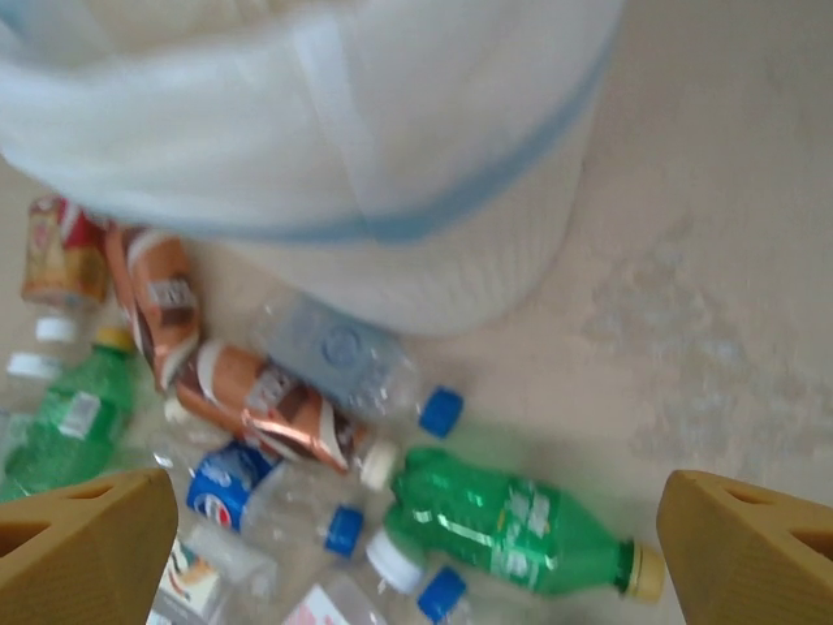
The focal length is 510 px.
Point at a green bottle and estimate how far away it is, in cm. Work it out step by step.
Position in the image: (521, 521)
Endpoints: (500, 575), (536, 482)
Span in pixels = √((536 − 500)² + (575 − 482)²) = 100 px
Actual span ≈ 5.5 cm
Depth = focal length × actual span / span in pixels = 510 × 5.5 / 100 = 28.1 cm
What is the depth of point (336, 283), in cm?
24.5
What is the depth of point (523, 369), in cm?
36.8
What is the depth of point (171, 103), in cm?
10.7
